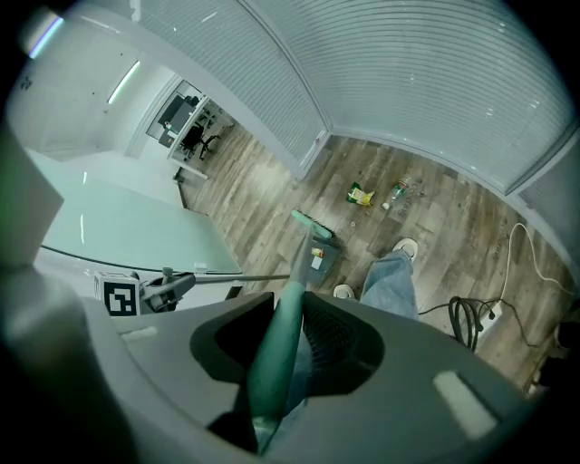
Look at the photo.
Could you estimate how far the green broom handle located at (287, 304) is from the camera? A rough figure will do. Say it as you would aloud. Ninety-three millimetres
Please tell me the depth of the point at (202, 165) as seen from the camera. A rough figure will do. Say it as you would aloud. Two thousand five hundred fifty-two millimetres
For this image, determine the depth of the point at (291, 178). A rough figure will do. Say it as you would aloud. One thousand thirty-nine millimetres
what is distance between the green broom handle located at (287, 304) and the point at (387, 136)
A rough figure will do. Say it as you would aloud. One thousand thirty-three millimetres
